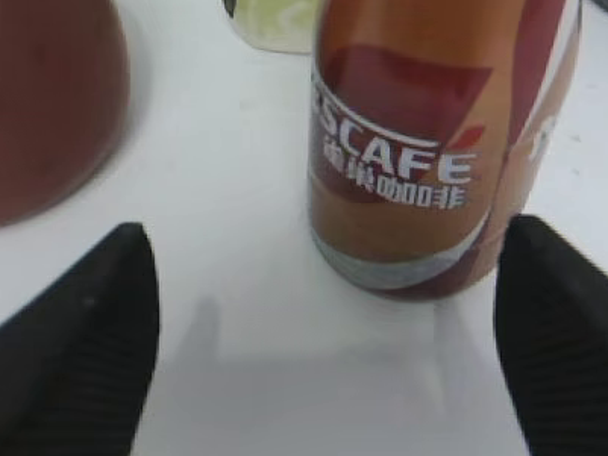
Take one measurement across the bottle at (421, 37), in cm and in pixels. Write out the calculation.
Real span ≈ 5.1 cm
Endpoints: (319, 29), (576, 51)
Apparent span = √((576 - 319)² + (51 - 29)²) = 258 px
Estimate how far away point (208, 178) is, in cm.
21.3
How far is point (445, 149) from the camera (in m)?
0.14
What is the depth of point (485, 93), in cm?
13.6
